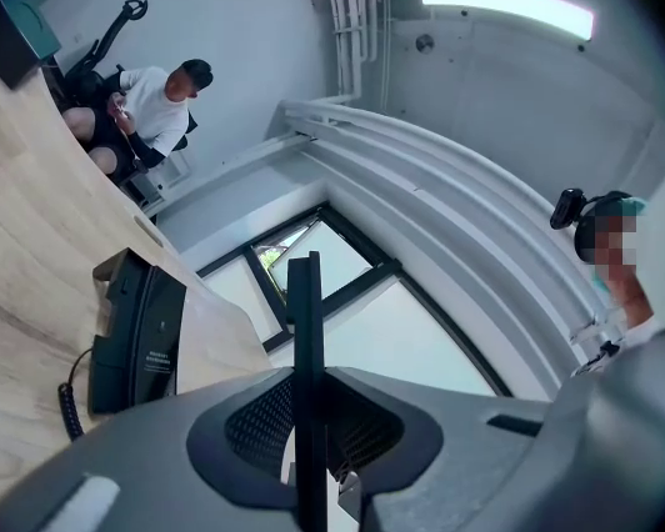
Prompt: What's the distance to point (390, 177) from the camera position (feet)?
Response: 4.2 feet

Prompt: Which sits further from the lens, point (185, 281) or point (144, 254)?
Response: point (185, 281)

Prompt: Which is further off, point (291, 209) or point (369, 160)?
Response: point (291, 209)

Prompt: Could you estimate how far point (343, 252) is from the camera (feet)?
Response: 5.1 feet

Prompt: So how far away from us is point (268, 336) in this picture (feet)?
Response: 3.7 feet

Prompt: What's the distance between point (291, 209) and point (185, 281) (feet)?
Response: 4.2 feet

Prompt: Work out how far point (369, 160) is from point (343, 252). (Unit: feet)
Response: 2.4 feet

